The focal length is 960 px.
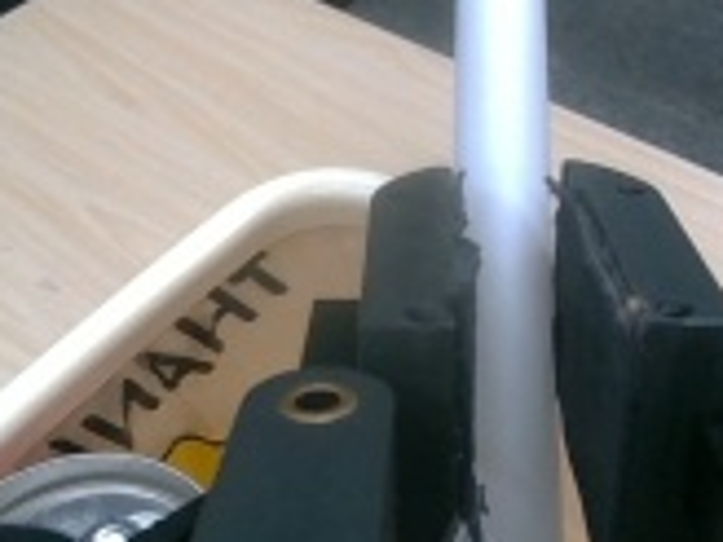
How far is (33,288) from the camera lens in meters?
0.39

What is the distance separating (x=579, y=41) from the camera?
1450mm

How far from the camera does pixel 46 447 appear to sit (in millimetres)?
178

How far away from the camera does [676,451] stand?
0.248ft

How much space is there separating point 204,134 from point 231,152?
1.8 centimetres

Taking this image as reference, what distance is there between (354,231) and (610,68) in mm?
1299

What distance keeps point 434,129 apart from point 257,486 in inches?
14.61

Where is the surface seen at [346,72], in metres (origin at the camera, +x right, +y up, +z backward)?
(-0.007, 0.095, -0.454)

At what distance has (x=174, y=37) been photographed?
48.7 centimetres

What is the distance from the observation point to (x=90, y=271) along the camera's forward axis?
39.2cm

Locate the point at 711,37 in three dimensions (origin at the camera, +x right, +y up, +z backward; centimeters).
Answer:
(54.4, 36.2, -142.8)

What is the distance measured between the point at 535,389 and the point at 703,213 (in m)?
0.31

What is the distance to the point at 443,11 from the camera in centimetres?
151.5

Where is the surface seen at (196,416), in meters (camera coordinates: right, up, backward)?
(-0.035, -0.030, -0.210)

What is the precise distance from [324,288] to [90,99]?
0.29 metres

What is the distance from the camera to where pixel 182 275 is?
0.19 metres

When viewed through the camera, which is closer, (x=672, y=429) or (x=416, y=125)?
(x=672, y=429)

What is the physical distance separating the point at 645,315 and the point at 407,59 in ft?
1.31

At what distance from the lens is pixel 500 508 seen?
3.37 inches

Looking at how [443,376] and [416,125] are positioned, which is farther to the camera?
[416,125]

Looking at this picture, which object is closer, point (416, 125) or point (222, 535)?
point (222, 535)
